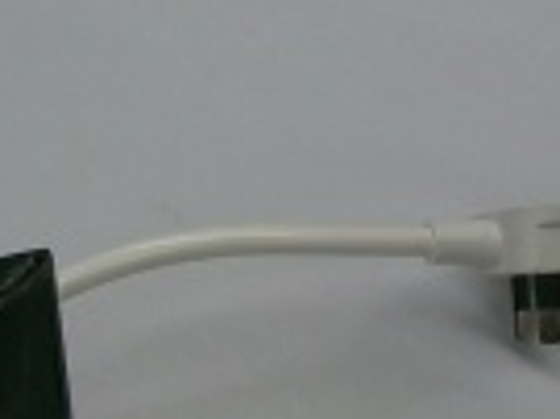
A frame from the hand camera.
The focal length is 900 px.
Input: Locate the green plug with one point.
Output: I can't spot any green plug.
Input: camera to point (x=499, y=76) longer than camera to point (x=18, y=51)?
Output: Nope.
